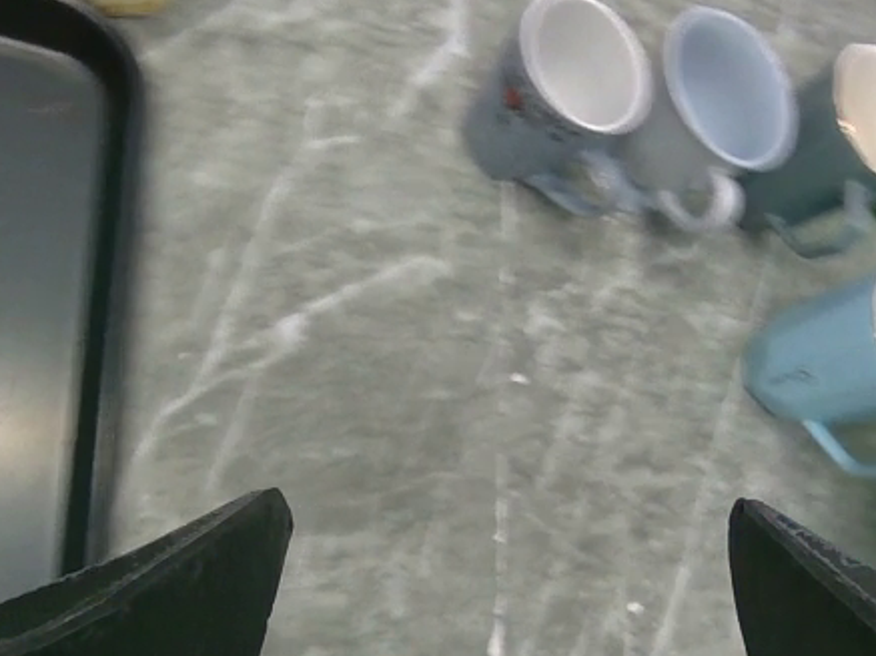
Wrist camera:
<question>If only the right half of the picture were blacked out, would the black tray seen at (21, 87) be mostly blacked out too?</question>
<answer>No.</answer>
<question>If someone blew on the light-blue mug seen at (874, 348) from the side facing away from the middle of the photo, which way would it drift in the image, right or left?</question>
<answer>Left.</answer>
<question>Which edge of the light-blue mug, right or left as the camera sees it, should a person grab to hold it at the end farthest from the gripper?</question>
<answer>Right.</answer>
